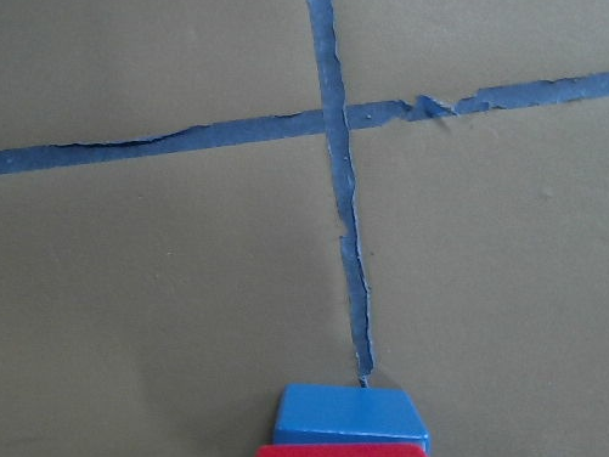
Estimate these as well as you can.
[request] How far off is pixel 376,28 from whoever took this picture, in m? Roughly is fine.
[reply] 0.23 m
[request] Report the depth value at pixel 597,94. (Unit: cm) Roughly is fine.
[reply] 23 cm
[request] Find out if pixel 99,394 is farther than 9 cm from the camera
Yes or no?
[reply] yes
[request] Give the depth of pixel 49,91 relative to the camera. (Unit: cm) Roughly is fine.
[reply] 23 cm
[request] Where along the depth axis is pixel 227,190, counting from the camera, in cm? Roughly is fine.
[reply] 23 cm
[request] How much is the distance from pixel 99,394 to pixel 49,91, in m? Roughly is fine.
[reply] 0.13 m
